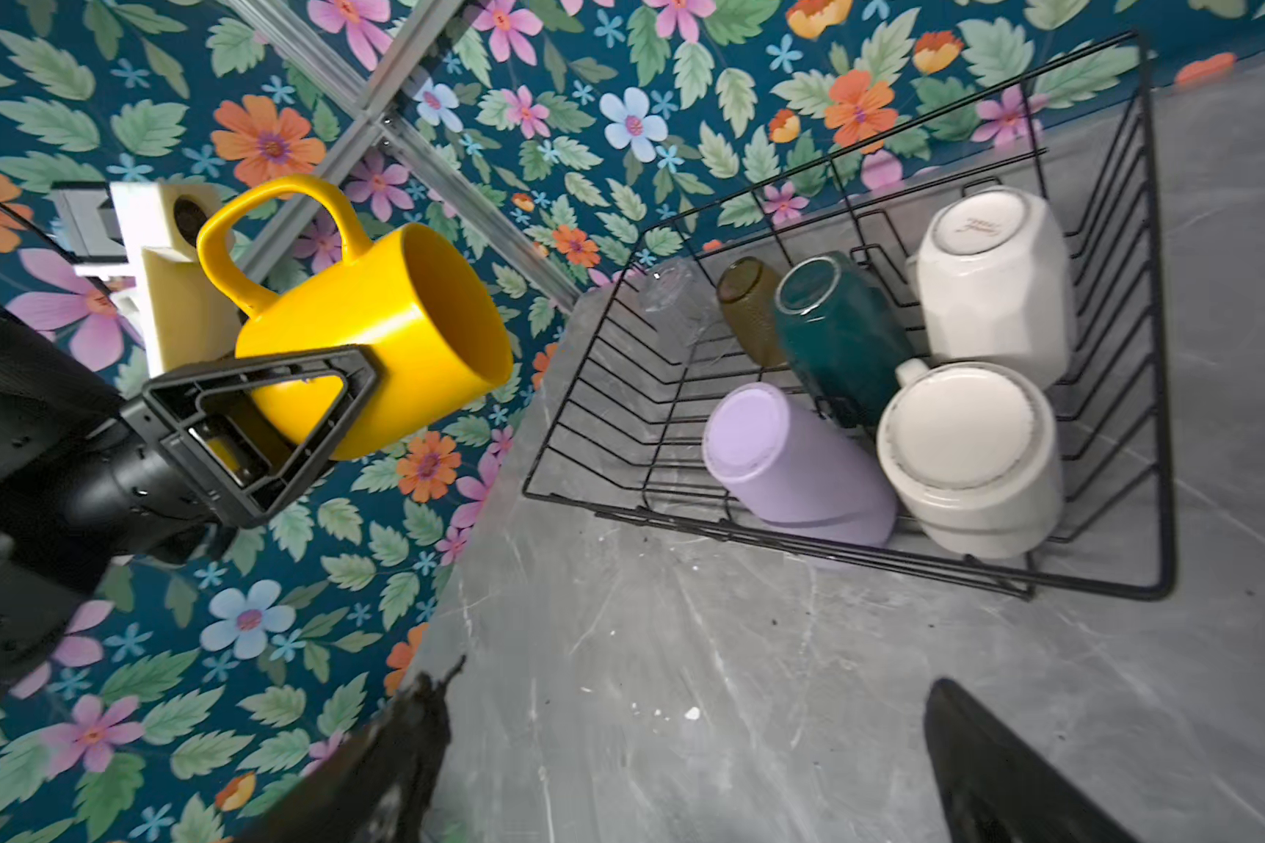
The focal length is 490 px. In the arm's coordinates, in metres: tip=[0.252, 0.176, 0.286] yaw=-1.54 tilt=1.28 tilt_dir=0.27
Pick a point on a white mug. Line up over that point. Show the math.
White mug: at (965, 441)
Spot straight below the gripper: (998, 820)
Gap right in the picture ≈ 0.063 m, ignoring height (the point only appears left of the landing spot because of the viewpoint)
Gap up in the picture ≈ 0.135 m
Picture right, in the arm's axes = (cos(yaw), sin(yaw)) = (cos(-1.54), sin(-1.54)) = (0.031, -1.000)
Picture up, in the arm's axes = (-sin(yaw), cos(yaw)) = (1.000, 0.031)
Move = gap right × picture right + gap up × picture up = 0.063 × (0.031, -1.000) + 0.135 × (1.000, 0.031) = (0.137, -0.059) m
New position = tip + move = (0.252, 0.176) + (0.137, -0.059) = (0.389, 0.117) m
Distance to move = √(0.137² + (-0.059)²) = 0.149 m
Lined up to begin with (within 0.02 m)? 0.149 ≥ 0.02, so no
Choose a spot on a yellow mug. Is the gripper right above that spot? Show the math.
Yellow mug: at (403, 300)
Spot straight below the gripper: (998, 820)
Gap right in the picture ≈ -0.100 m
Gap up in the picture ≈ 0.148 m
Picture right, in the arm's axes = (cos(yaw), sin(yaw)) = (cos(-1.54), sin(-1.54)) = (0.031, -1.000)
Picture up, in the arm's axes = (-sin(yaw), cos(yaw)) = (1.000, 0.031)
Move = gap right × picture right + gap up × picture up = -0.100 × (0.031, -1.000) + 0.148 × (1.000, 0.031) = (0.145, 0.105) m
New position = tip + move = (0.252, 0.176) + (0.145, 0.105) = (0.397, 0.281) m
Distance to move = √(0.145² + 0.105²) = 0.179 m
Lined up (within 0.02 m)? 0.179 ≥ 0.02, so no
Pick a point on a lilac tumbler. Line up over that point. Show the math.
Lilac tumbler: at (785, 460)
Spot straight below the gripper: (998, 820)
Gap right in the picture ≈ -0.018 m
Gap up in the picture ≈ 0.139 m
Picture right, in the arm's axes = (cos(yaw), sin(yaw)) = (cos(-1.54), sin(-1.54)) = (0.031, -1.000)
Picture up, in the arm's axes = (-sin(yaw), cos(yaw)) = (1.000, 0.031)
Move = gap right × picture right + gap up × picture up = -0.018 × (0.031, -1.000) + 0.139 × (1.000, 0.031) = (0.138, 0.022) m
New position = tip + move = (0.252, 0.176) + (0.138, 0.022) = (0.390, 0.198) m
Distance to move = √(0.138² + 0.022²) = 0.140 m
Lined up to begin with (within 0.02 m)? 0.140 ≥ 0.02, so no
